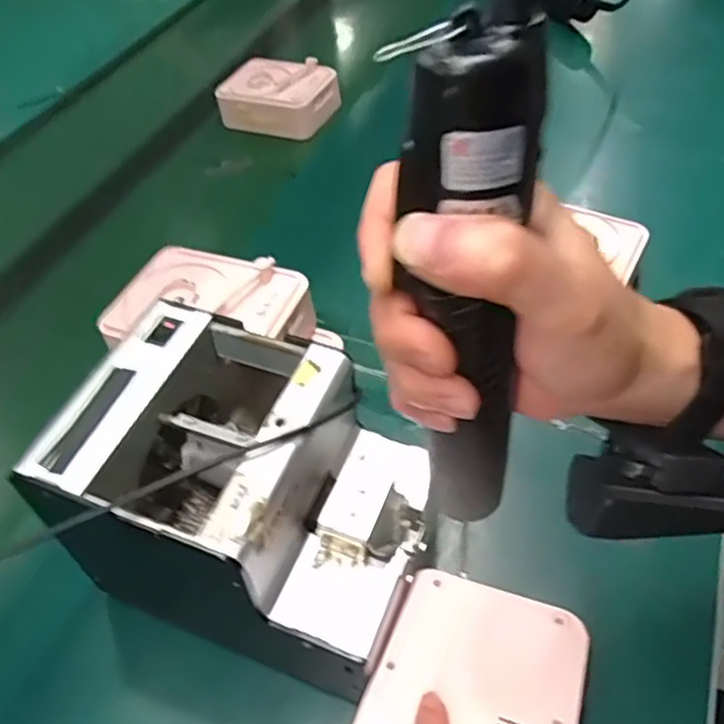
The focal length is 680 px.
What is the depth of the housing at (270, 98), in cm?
81.5
